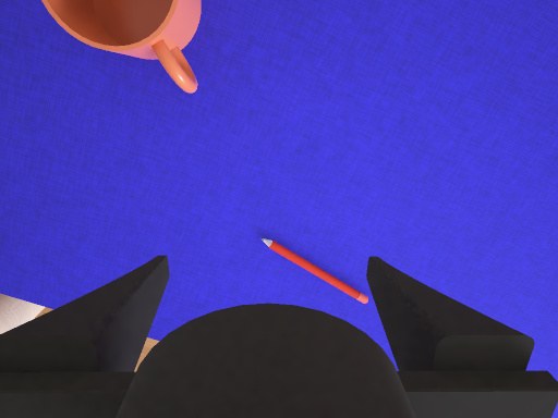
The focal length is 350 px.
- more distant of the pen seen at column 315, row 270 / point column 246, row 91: pen seen at column 315, row 270
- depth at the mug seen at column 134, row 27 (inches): 11
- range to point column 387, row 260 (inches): 15
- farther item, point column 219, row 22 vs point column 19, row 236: point column 19, row 236
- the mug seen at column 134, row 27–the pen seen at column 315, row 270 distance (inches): 11
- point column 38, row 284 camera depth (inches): 14
